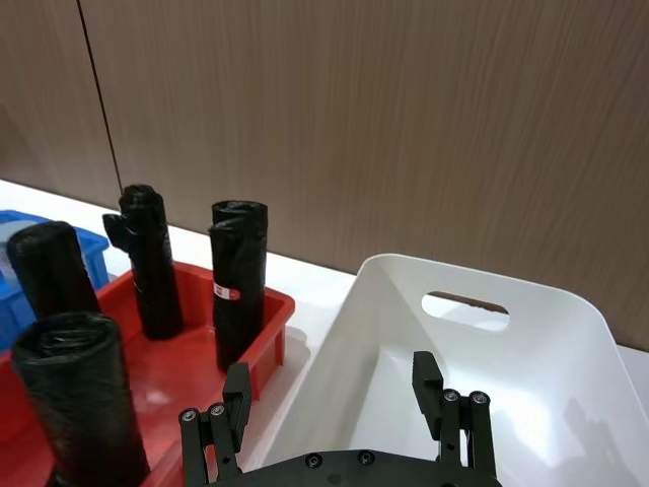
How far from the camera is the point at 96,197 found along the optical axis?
0.681 metres

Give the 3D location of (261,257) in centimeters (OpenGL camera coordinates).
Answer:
(-5.3, -1.1, -34.2)

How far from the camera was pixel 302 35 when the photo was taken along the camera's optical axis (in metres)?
0.429

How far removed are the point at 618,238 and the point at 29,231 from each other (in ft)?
1.705

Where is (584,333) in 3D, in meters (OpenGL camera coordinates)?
(0.214, -0.073, -0.323)

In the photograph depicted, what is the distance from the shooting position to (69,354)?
18.9cm

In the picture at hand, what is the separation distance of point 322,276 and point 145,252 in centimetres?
24.6

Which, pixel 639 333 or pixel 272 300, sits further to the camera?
pixel 639 333

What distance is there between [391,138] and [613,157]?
212mm

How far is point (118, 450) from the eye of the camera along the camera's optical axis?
0.224 m

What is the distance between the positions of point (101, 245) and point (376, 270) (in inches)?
12.24

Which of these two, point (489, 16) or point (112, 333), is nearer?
point (112, 333)

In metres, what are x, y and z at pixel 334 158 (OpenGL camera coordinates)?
(0.014, 0.103, -0.483)

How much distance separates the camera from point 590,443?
27.9 cm

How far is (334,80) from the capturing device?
1.441ft

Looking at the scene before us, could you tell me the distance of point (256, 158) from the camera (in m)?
0.526

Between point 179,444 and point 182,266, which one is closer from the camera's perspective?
point 179,444

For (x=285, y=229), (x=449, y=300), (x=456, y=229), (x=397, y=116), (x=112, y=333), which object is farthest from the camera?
(x=285, y=229)

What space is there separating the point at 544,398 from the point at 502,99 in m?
0.281

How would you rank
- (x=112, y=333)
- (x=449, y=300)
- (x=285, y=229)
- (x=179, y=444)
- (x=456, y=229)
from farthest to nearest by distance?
(x=285, y=229)
(x=449, y=300)
(x=456, y=229)
(x=179, y=444)
(x=112, y=333)

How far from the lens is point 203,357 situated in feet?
1.314

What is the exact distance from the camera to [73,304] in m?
0.297

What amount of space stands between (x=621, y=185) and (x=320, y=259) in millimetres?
351
